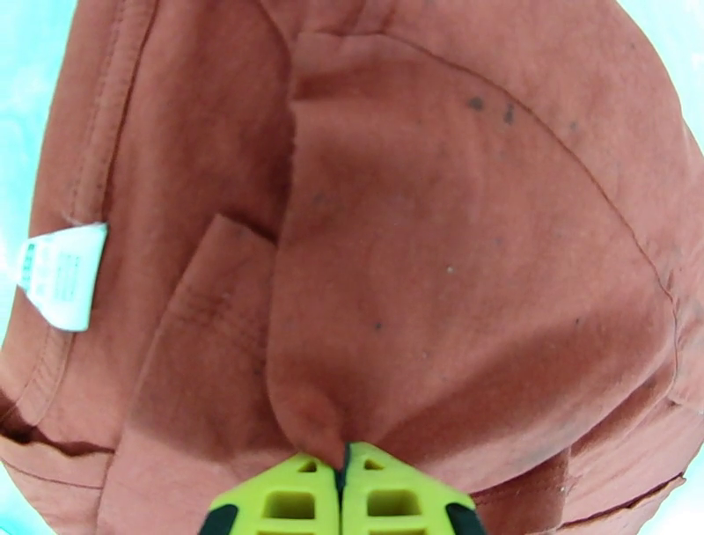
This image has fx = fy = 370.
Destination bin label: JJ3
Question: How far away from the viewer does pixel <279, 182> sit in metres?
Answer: 0.079 m

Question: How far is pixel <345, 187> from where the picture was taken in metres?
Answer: 0.080 m

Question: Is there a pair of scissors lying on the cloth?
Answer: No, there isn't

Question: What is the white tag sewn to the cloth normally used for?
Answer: Showing care or size information

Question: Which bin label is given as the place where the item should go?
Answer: The item should go to the bin labelled JJ3.

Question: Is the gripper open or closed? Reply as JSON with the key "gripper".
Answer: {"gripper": "closed"}

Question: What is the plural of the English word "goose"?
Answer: Geese

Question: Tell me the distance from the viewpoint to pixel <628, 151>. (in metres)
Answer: 0.082 m

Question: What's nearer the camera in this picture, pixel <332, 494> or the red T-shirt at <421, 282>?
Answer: pixel <332, 494>

